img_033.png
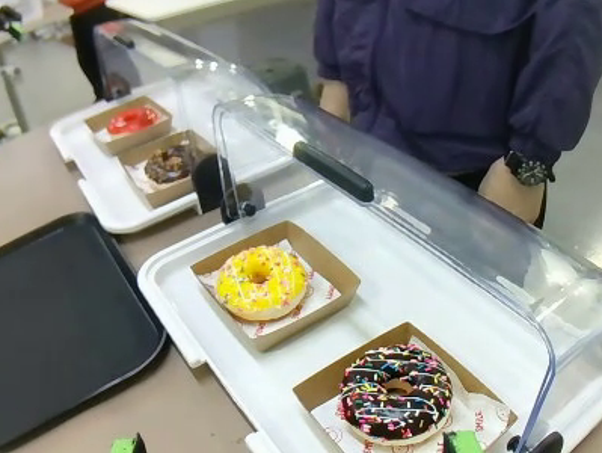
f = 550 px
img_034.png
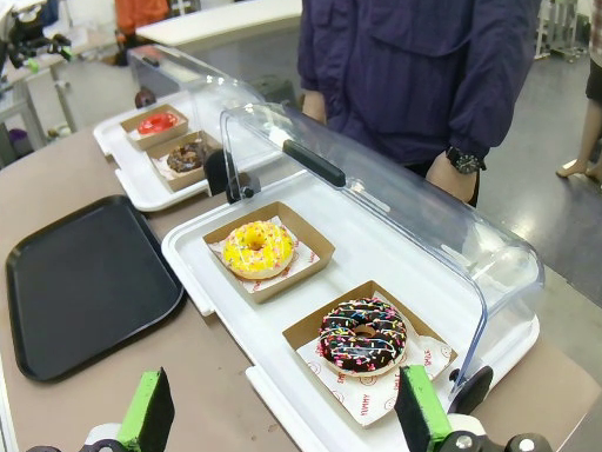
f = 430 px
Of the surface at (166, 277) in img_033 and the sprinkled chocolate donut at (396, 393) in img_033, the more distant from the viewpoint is the surface at (166, 277) in img_033.
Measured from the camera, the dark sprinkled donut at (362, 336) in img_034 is 42.3 centimeters away.
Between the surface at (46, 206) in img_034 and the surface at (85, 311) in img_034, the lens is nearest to the surface at (85, 311) in img_034.
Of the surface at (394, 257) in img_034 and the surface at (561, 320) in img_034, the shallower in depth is the surface at (394, 257) in img_034.
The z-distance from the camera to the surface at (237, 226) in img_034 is 61.1 centimeters.
